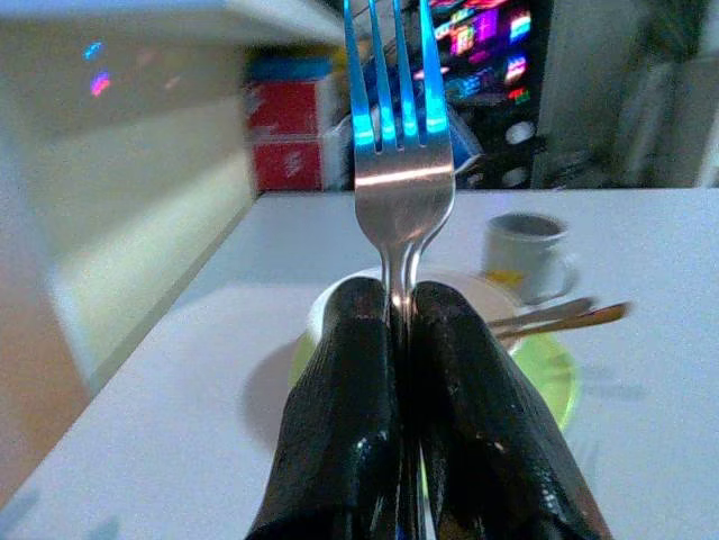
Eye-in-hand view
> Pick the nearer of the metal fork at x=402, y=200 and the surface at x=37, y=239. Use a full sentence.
Between the metal fork at x=402, y=200 and the surface at x=37, y=239, the one more in the foreground is the metal fork at x=402, y=200.
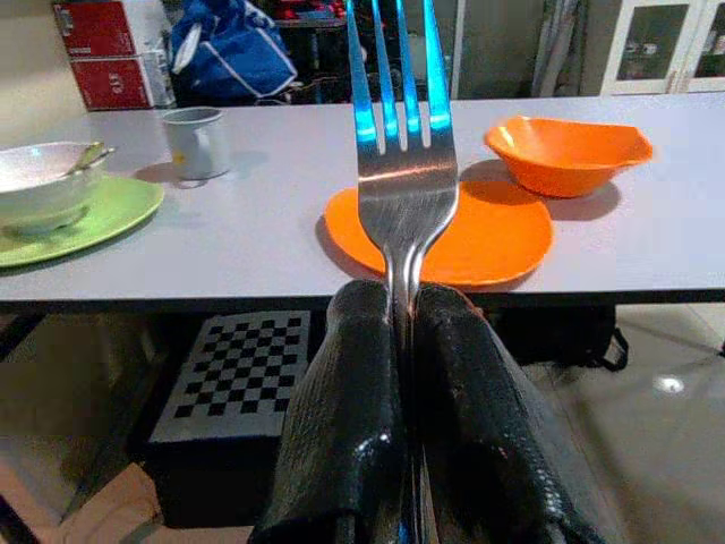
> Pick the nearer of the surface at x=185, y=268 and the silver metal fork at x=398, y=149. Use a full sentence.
Between the surface at x=185, y=268 and the silver metal fork at x=398, y=149, the one more in the foreground is the silver metal fork at x=398, y=149.
